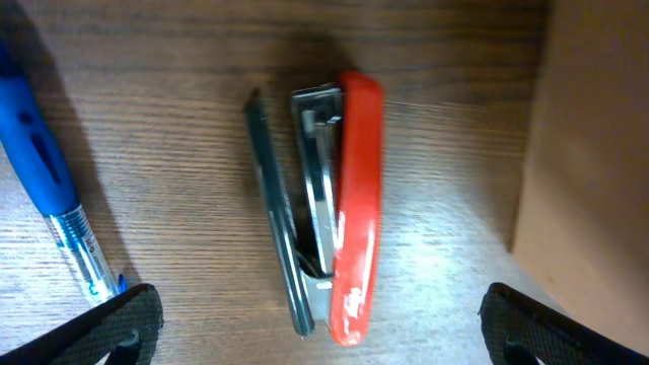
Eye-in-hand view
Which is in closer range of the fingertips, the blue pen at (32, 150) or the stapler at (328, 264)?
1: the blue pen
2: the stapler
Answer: 2
